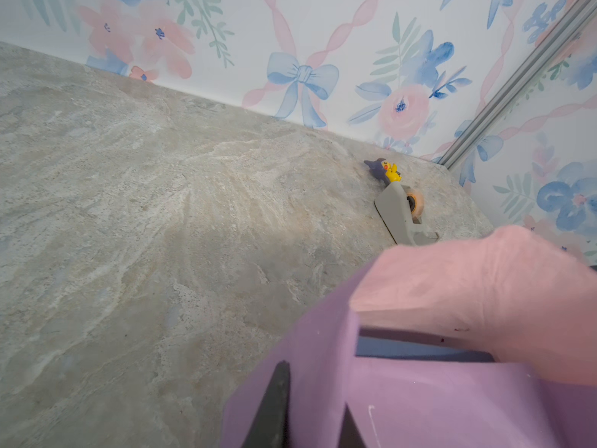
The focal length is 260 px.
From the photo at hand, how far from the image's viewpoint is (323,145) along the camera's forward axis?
1.680ft

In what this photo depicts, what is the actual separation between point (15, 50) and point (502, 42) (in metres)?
0.854

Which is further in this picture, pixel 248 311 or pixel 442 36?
pixel 442 36

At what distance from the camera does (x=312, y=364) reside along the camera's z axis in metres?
0.068

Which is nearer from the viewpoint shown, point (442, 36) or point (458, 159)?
point (442, 36)

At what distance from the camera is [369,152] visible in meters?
0.580

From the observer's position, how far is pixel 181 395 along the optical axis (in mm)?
187

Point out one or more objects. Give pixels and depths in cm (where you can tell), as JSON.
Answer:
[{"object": "dispenser", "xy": [401, 213], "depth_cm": 40.1}, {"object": "box", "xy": [420, 348]}, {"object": "navy toy", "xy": [383, 170], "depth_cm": 49.2}]

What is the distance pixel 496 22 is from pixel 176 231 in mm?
711

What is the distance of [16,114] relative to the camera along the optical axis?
28.3 cm

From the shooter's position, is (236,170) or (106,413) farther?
(236,170)

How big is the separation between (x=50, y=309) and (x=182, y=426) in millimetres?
125

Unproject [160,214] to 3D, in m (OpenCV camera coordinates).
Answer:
(-0.145, -0.009, 0.274)

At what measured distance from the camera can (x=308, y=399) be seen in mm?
69

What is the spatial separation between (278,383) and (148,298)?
18.4 cm

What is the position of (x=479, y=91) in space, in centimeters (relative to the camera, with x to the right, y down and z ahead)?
(45.2, -30.9, 63.2)

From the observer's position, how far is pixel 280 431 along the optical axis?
0.063m

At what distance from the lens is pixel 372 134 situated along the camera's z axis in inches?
25.24
